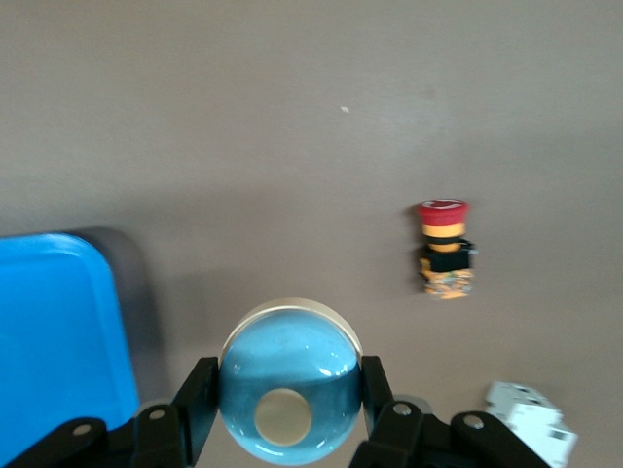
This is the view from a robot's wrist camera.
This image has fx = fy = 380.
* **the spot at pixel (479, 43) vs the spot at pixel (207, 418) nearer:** The spot at pixel (207, 418)
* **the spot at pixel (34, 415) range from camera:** 32.0 cm
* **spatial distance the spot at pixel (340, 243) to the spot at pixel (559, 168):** 20.1 cm
